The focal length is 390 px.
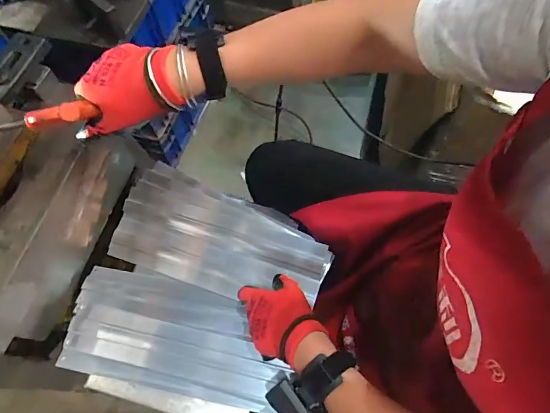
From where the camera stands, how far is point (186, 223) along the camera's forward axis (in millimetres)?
604

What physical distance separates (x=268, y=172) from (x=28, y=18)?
0.64 metres

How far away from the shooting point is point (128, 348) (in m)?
0.52

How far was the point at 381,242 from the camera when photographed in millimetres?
510

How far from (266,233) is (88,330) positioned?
280 mm

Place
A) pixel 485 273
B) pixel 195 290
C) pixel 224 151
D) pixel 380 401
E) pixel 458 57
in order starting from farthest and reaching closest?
pixel 224 151 → pixel 195 290 → pixel 380 401 → pixel 458 57 → pixel 485 273

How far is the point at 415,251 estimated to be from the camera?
493 millimetres

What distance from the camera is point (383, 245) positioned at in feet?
1.67

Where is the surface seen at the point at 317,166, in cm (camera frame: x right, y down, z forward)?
(6.6, -6.3, 60.5)

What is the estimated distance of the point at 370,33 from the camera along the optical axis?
35.3 cm

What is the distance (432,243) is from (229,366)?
1.004 ft

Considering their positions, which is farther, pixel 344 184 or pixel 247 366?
pixel 344 184

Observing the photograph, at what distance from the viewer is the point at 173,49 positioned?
1.251 ft

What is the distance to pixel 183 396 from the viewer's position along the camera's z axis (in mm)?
507

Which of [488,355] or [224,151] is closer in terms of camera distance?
[488,355]

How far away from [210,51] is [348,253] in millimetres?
313

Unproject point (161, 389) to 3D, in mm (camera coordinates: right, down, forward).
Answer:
(-149, 240, 508)

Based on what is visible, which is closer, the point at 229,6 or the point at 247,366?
the point at 247,366

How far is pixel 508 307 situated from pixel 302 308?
0.838 ft

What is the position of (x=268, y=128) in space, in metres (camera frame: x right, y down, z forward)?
(-0.023, -0.261, 1.293)

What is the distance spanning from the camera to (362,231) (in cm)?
51.5

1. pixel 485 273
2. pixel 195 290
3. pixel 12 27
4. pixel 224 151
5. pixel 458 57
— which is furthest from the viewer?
pixel 224 151

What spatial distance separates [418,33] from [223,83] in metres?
0.18
